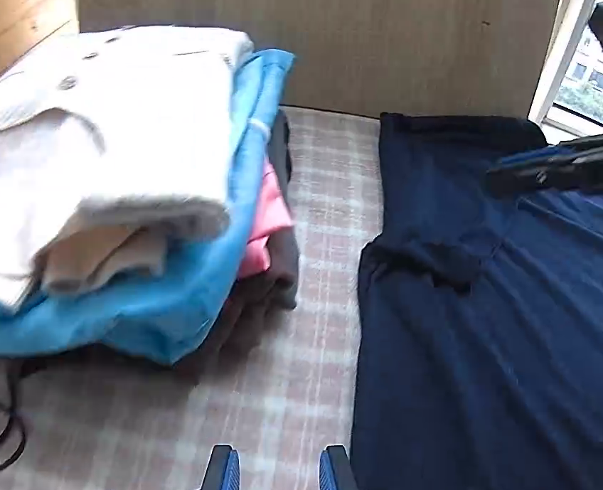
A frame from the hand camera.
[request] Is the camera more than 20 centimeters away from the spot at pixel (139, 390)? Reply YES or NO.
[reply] YES
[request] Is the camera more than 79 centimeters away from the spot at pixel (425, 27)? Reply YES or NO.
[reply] NO
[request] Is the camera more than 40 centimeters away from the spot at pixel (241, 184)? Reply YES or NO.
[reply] NO
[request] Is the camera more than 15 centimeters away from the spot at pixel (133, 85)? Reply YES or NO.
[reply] YES
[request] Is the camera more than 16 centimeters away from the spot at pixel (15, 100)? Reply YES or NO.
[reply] YES
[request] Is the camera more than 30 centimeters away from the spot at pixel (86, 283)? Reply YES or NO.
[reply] NO
